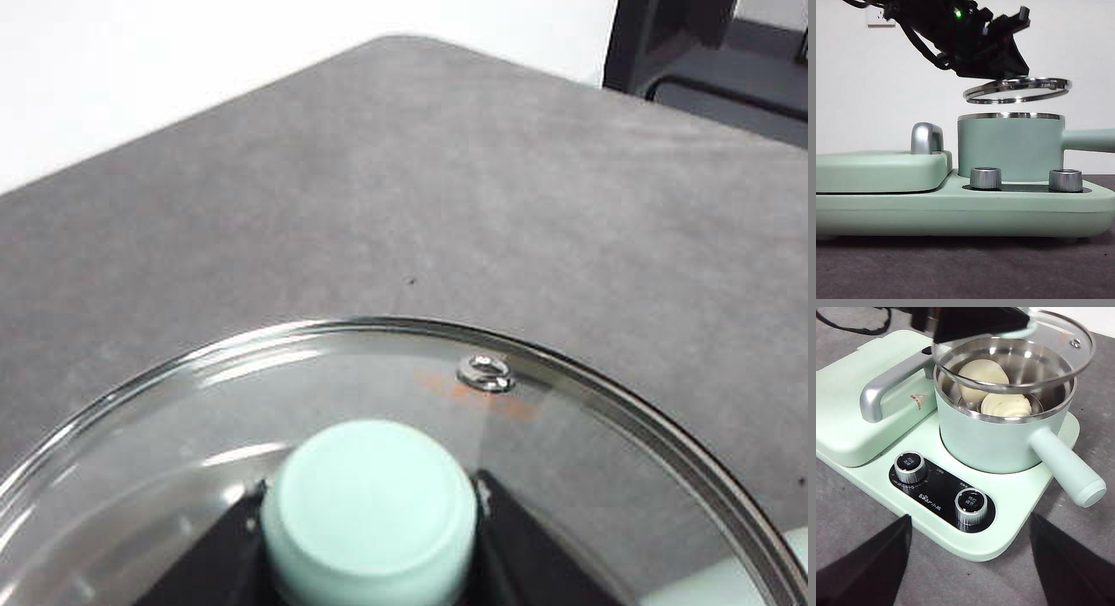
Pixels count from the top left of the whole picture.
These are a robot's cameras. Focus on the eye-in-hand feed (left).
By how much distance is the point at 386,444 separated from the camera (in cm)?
11.6

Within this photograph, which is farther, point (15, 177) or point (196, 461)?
point (15, 177)

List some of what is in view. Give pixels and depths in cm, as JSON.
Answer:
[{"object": "green knob", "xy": [371, 527], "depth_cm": 10.4}]

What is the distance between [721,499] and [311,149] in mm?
523

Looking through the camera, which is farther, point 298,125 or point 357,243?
point 298,125

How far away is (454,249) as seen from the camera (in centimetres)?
54.5

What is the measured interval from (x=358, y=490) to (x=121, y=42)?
1.884ft

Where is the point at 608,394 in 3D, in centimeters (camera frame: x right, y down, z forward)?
(4.8, 2.2, 18.8)

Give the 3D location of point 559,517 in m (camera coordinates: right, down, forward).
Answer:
(0.036, 0.050, 0.184)

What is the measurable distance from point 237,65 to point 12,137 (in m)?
0.22

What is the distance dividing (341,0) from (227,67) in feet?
0.51

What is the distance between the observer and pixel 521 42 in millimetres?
1120

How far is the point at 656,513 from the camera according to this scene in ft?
0.60

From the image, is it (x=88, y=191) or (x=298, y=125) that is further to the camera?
(x=298, y=125)

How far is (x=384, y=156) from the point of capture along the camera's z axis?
0.64 meters

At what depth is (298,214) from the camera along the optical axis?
0.57 m

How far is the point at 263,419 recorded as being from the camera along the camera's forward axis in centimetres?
17.4

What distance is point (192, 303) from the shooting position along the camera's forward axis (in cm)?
48.0
